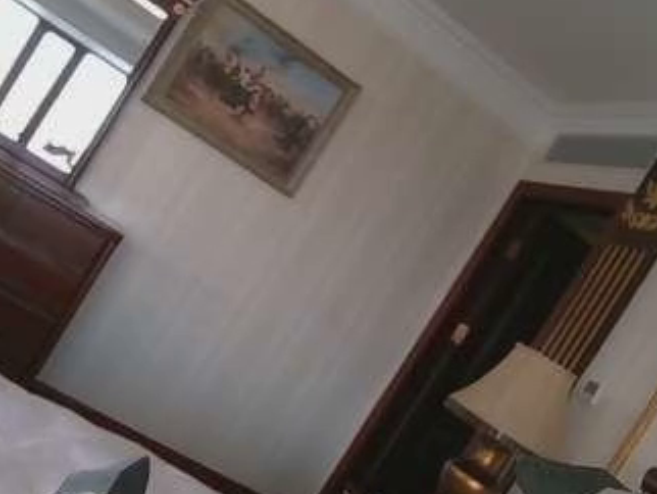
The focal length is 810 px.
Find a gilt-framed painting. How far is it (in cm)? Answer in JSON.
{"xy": [239, 82], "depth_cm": 348.4}
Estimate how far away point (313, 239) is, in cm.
373.1
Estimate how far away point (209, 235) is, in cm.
358.7
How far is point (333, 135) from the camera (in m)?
3.661
